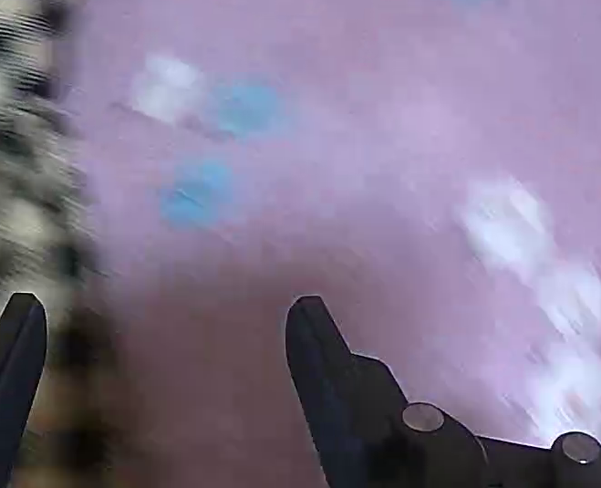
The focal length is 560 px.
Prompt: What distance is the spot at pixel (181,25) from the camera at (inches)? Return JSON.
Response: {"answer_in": 7.8}

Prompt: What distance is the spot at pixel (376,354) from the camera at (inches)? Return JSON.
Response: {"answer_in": 5.6}

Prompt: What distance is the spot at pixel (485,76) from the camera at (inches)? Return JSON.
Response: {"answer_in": 6.5}

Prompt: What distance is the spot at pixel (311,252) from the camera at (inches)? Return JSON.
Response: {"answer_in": 6.1}

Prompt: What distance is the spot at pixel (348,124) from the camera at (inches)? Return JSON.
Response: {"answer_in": 6.6}

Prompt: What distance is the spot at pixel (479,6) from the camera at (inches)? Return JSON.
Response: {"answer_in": 6.9}

